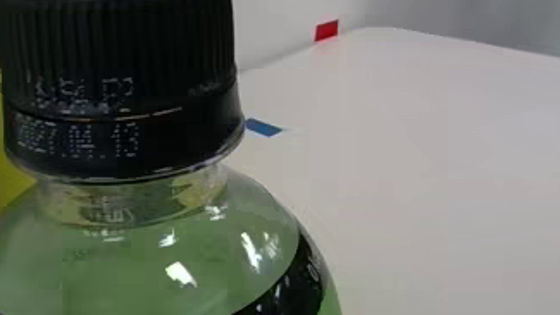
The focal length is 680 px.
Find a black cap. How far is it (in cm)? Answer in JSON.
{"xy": [88, 66], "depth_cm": 7.7}
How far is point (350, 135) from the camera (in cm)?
53.2
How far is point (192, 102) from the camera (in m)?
0.08
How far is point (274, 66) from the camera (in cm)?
68.9
